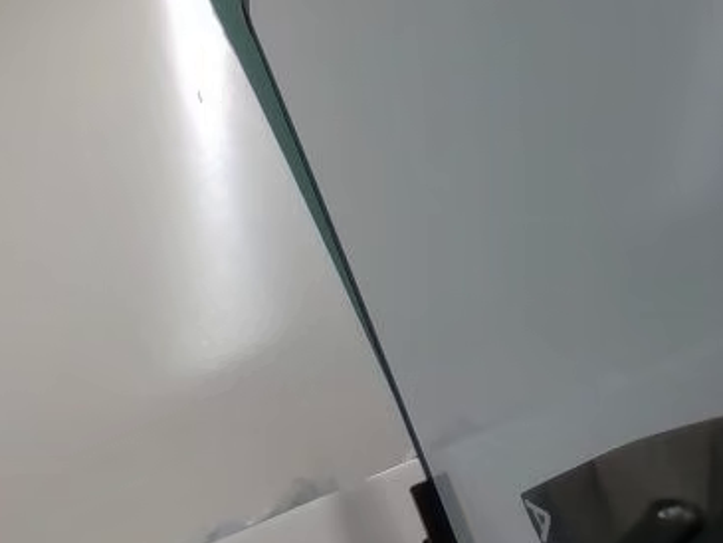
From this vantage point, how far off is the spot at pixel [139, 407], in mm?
Around 1268 mm.
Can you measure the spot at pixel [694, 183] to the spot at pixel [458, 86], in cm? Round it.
Roughly 19 cm.
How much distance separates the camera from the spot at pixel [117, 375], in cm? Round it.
Roughly 129 cm.
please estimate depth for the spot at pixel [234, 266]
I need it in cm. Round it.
Its depth is about 135 cm.
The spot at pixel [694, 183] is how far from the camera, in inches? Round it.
The spot at pixel [694, 183] sits about 13 in away.
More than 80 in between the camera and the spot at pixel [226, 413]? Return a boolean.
false
